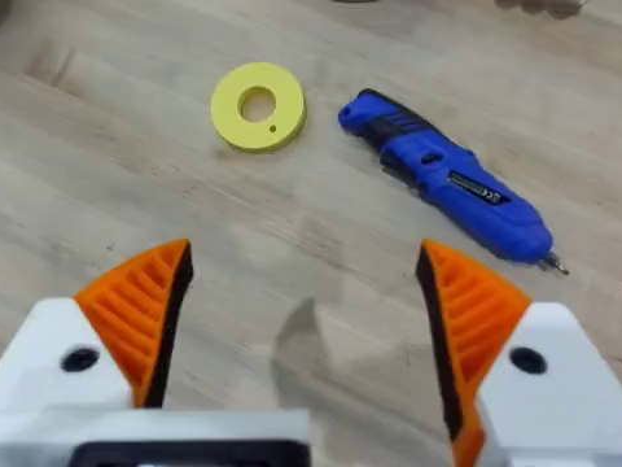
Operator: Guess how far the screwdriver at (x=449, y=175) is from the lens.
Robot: 38.4cm
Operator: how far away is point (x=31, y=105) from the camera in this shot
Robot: 47.6cm
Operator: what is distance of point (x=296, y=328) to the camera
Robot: 40.8cm
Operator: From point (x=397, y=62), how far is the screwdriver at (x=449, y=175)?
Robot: 13.9cm
